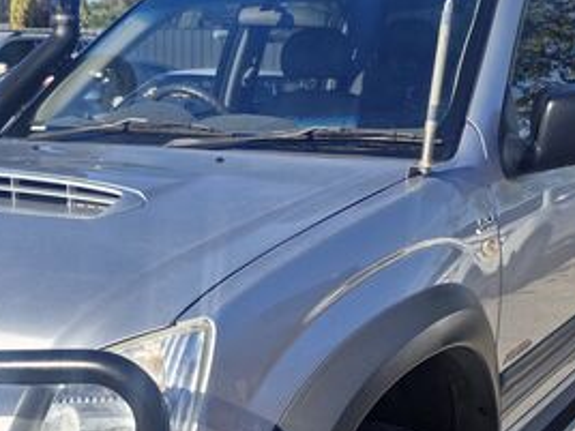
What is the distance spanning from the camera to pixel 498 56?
2.79 meters

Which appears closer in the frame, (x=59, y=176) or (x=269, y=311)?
(x=269, y=311)

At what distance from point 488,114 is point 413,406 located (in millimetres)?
800

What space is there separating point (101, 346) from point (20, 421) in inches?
7.8

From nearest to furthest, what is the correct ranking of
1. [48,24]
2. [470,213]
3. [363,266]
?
1. [363,266]
2. [470,213]
3. [48,24]

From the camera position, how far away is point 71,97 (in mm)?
3332

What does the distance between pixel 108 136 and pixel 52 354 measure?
1.53 meters

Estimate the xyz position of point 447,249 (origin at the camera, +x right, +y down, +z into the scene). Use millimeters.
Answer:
(370, 83, 2330)

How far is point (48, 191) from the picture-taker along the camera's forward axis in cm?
228

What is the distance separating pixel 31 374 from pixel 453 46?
1720 millimetres

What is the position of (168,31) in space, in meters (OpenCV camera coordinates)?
(-0.43, -0.65, 3.50)

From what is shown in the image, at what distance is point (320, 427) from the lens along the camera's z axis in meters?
1.80

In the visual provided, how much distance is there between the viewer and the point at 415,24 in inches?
116

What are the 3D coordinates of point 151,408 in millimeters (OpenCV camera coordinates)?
(-211, 299, 1483)

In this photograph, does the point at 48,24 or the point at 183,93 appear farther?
the point at 48,24

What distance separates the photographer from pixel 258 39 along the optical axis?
128 inches

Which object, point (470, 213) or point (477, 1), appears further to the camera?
point (477, 1)

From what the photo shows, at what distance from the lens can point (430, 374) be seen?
240 cm

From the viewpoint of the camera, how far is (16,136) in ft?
10.5

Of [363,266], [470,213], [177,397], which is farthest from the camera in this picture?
[470,213]

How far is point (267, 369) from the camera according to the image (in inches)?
68.5

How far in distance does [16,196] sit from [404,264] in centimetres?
93

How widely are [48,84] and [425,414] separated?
189 centimetres
